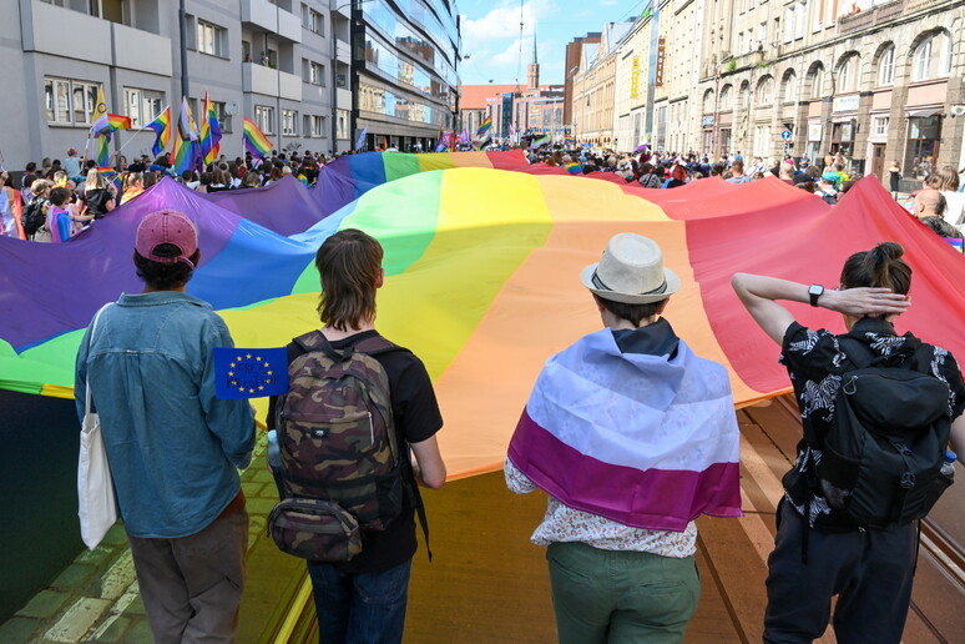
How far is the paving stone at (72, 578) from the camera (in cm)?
419.9
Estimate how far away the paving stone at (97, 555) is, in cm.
443.4
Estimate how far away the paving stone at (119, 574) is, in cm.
418.4
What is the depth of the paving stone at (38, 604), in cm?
389.6
